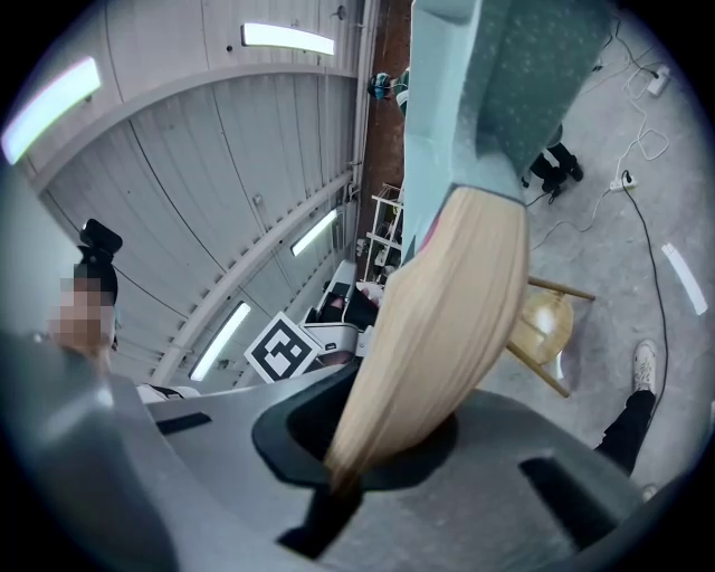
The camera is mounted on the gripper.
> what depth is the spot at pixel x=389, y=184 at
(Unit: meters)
Approx. 3.313 m
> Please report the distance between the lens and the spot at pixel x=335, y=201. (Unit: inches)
Approx. 143.9 in
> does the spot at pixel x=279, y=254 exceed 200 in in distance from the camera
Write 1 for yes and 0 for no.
0
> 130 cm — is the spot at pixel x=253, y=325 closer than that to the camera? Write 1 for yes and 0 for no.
0
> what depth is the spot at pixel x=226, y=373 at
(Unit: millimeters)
Approx. 2351 mm
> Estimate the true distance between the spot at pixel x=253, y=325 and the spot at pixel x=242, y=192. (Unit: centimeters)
Approx. 226.1 cm
